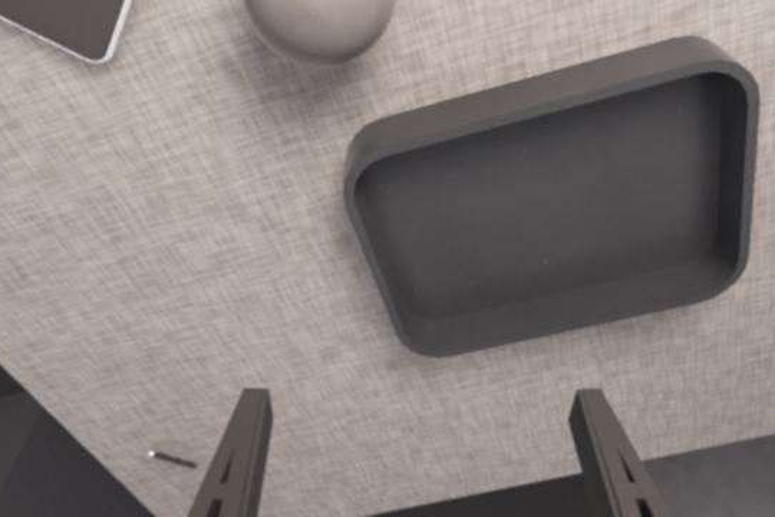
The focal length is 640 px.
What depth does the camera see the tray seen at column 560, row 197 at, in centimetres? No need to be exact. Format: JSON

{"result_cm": 38}

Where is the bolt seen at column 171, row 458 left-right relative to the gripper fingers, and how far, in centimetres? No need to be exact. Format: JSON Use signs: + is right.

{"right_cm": -19}

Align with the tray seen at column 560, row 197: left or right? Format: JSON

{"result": "right"}

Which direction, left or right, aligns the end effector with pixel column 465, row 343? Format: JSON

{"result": "right"}

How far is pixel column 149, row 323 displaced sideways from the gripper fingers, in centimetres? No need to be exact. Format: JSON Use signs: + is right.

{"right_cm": -17}

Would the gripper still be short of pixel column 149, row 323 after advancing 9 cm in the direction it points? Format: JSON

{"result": true}

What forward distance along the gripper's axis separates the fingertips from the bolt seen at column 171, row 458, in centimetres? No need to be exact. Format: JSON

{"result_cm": 21}

